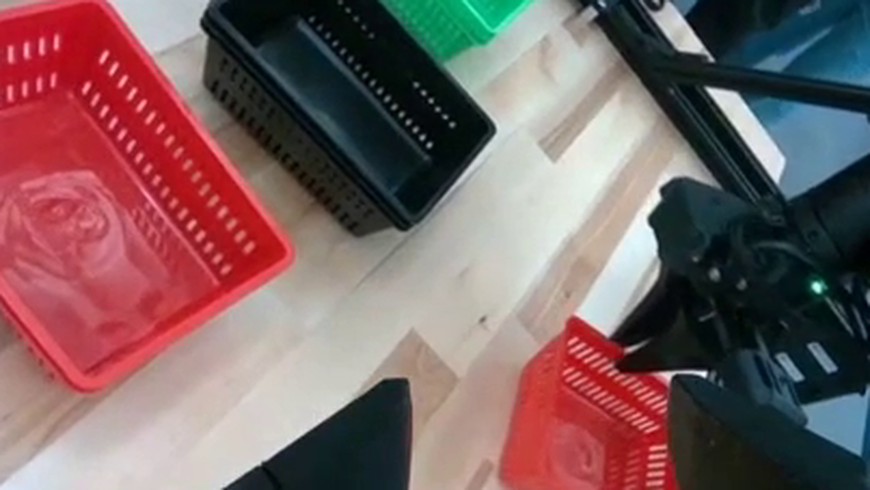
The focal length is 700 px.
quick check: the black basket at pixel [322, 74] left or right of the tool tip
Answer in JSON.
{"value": "left"}
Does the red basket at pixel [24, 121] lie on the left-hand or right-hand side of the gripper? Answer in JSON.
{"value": "left"}
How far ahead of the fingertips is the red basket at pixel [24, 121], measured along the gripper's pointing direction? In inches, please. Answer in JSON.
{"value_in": 9.7}
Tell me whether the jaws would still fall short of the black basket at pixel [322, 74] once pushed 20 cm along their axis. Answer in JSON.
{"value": true}
